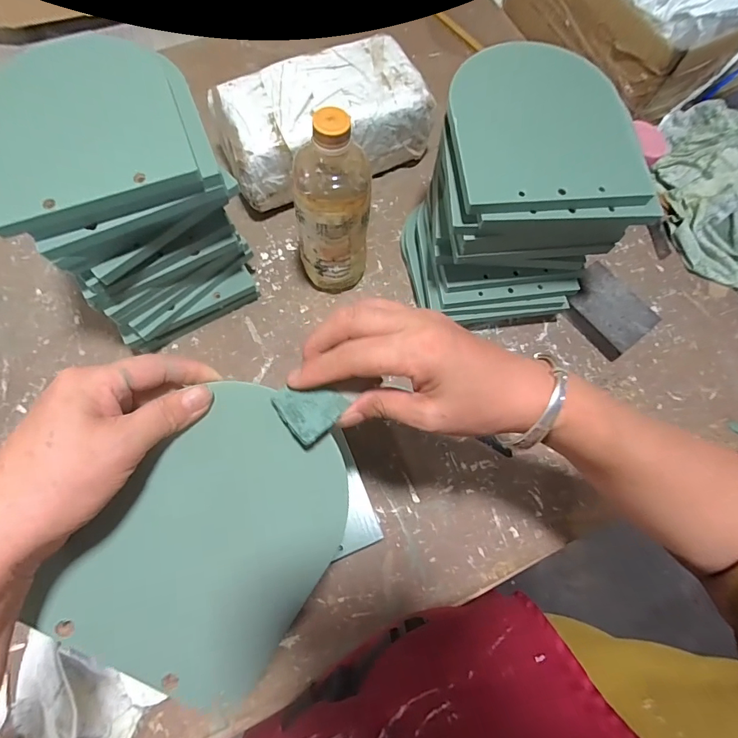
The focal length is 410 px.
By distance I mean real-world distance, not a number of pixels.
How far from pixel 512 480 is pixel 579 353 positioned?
0.556 ft

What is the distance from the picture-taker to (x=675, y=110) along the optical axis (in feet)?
1.944

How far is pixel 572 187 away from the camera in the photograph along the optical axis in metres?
0.320

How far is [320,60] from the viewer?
470mm

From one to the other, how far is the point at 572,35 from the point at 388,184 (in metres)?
0.355

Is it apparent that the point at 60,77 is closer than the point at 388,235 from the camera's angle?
Yes

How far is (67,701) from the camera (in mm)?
342

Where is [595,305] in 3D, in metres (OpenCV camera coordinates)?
(0.256, -0.072, 0.467)

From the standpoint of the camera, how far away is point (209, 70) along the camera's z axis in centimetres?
62.8

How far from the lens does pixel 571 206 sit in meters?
0.329

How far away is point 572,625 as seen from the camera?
0.788ft

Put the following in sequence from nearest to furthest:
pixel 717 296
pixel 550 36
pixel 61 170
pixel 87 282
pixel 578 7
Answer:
pixel 61 170 < pixel 87 282 < pixel 717 296 < pixel 578 7 < pixel 550 36

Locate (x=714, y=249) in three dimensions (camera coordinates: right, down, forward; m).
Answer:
(0.440, -0.152, 0.526)

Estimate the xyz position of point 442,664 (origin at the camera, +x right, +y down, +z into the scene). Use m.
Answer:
(0.041, 0.164, 0.229)

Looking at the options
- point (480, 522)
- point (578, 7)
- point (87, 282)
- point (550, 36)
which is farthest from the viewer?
point (550, 36)

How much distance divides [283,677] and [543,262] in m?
0.458

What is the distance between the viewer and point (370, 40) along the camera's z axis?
1.571ft

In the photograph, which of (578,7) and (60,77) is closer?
(60,77)

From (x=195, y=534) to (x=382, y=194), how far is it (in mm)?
464

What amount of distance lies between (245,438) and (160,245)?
8.71 inches

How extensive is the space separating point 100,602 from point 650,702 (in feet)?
0.910

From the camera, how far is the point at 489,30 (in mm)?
675

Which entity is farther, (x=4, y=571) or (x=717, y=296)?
(x=717, y=296)
